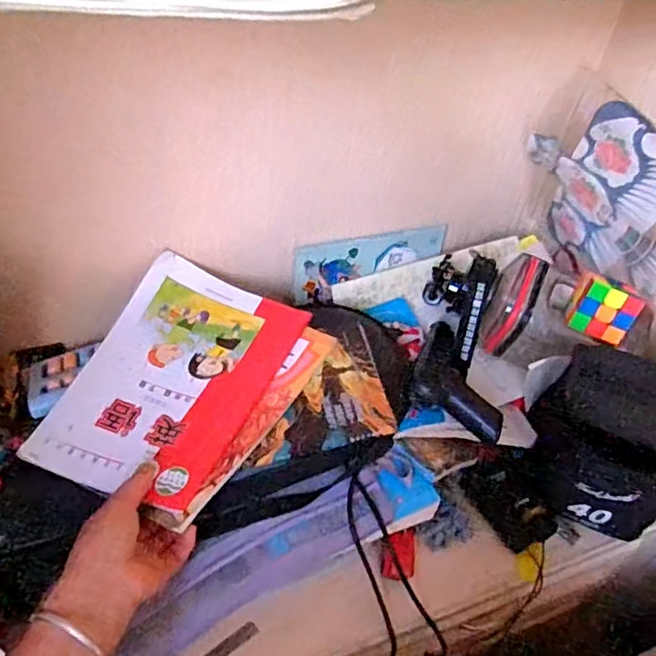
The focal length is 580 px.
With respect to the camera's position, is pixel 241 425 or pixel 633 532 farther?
pixel 633 532

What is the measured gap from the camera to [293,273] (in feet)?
2.307

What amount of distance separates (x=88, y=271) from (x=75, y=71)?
0.704ft

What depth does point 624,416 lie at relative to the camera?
596 mm

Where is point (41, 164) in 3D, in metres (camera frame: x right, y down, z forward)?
(-0.276, -0.157, 0.560)

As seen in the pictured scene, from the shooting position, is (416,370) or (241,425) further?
(416,370)

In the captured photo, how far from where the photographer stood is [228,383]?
575 mm

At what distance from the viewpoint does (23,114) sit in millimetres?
521

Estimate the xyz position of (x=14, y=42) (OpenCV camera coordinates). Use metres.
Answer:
(-0.255, -0.231, 0.473)

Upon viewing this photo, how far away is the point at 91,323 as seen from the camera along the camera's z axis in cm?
67.6

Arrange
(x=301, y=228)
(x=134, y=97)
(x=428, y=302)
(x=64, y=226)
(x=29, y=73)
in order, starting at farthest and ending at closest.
(x=428, y=302)
(x=301, y=228)
(x=64, y=226)
(x=134, y=97)
(x=29, y=73)

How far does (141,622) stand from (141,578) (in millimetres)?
86

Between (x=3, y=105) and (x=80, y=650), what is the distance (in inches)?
17.27

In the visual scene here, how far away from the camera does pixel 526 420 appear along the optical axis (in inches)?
25.24

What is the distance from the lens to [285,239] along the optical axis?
679mm

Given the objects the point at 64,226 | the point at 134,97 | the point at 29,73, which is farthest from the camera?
the point at 64,226

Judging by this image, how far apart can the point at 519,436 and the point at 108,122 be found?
529 millimetres

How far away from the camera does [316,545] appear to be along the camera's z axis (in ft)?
1.756

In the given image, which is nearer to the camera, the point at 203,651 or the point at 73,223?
the point at 203,651

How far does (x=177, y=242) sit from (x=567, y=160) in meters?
0.442

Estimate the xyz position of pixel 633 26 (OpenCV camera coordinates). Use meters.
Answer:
(0.329, -0.326, 0.630)

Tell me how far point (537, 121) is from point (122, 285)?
52.2 centimetres

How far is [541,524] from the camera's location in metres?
0.589
